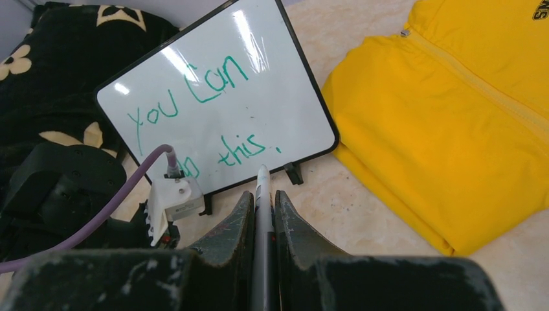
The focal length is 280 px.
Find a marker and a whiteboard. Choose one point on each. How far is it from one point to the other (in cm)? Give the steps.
Marker: pixel (261, 287), depth ≈ 7.8 cm
Whiteboard: pixel (218, 96), depth ≈ 36.0 cm
Difference in the image plane ≈ 13.4 cm
Depth difference = 36.0 - 7.8 = 28.2 cm
Distance = sqrt(difference in the image plane^2 + depth difference^2) = sqrt(13.4^2 + 28.2^2) = 31.2 cm
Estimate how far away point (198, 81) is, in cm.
35.8
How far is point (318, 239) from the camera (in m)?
0.084
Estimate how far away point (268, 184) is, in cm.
17.0
